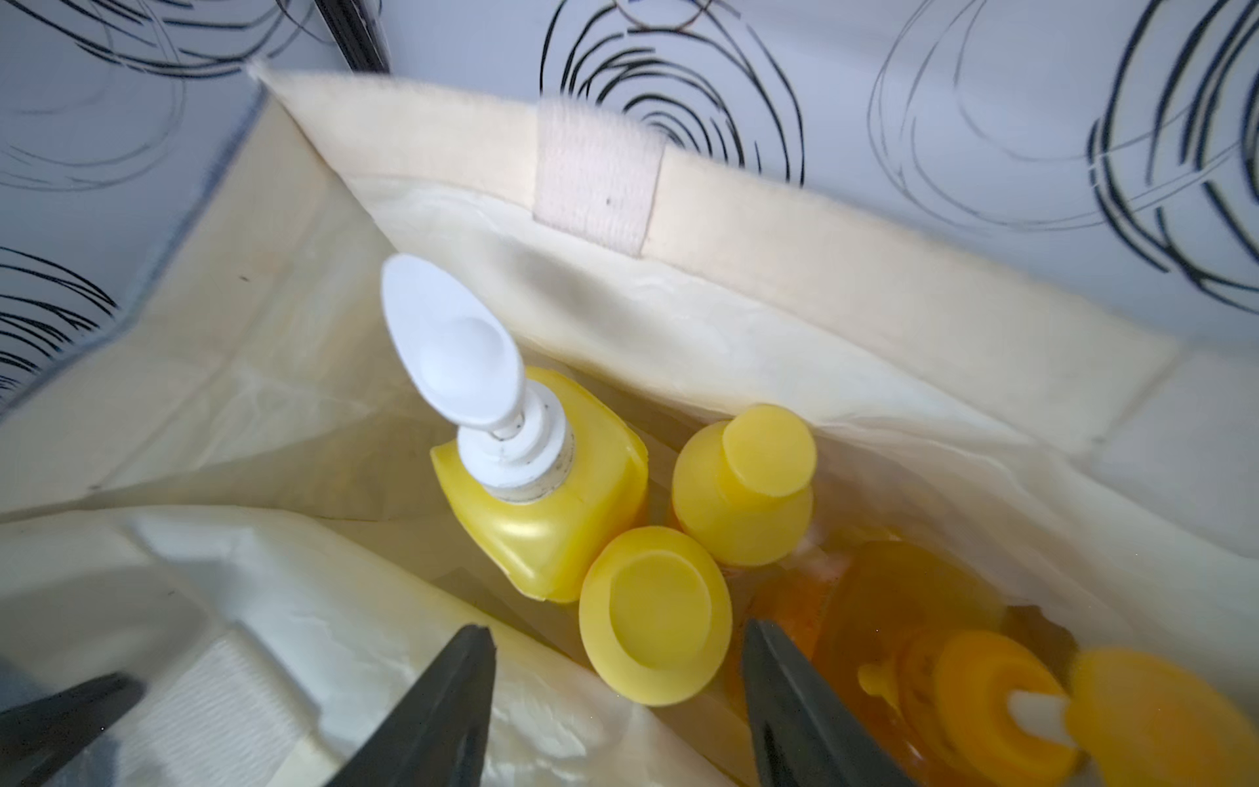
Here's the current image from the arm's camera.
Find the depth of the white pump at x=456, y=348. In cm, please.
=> about 9.9 cm
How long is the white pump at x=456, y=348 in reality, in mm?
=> about 76 mm
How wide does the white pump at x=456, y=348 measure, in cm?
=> about 2.2 cm
